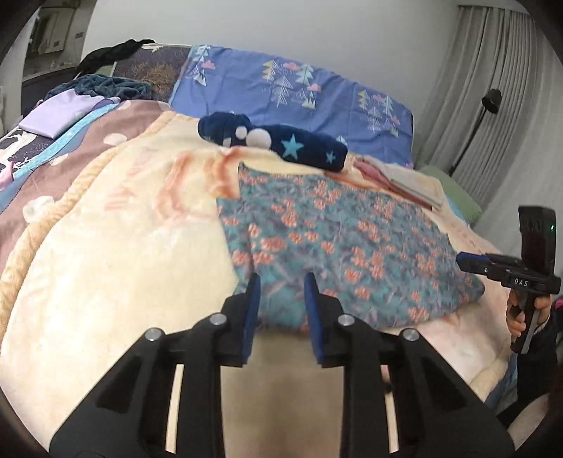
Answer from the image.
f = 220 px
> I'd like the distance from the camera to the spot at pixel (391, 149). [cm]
119.2 centimetres from the camera.
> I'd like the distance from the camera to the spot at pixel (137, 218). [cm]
21.2 centimetres from the camera.
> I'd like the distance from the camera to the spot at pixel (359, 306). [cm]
19.1 centimetres from the camera.
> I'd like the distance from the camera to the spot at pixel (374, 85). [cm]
122.1 centimetres from the camera.
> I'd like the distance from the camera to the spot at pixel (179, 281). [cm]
16.9 centimetres from the camera.
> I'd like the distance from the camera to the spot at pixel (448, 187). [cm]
103.1 centimetres from the camera.
